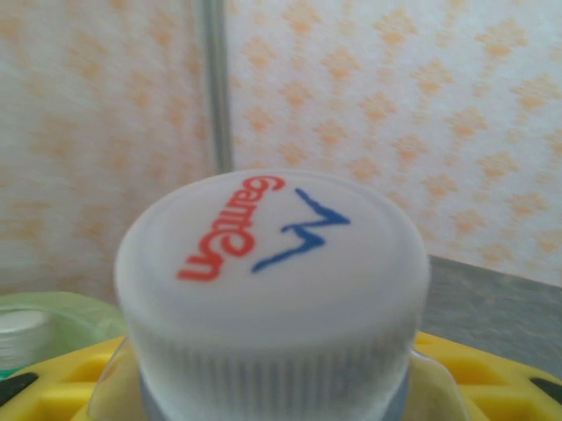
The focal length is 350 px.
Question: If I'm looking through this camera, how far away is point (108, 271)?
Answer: ~20 inches

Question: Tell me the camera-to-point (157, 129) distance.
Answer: ~21 inches

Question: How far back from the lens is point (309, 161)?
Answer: ~27 inches

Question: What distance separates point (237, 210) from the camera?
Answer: ~3 inches

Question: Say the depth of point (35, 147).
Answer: ~14 inches

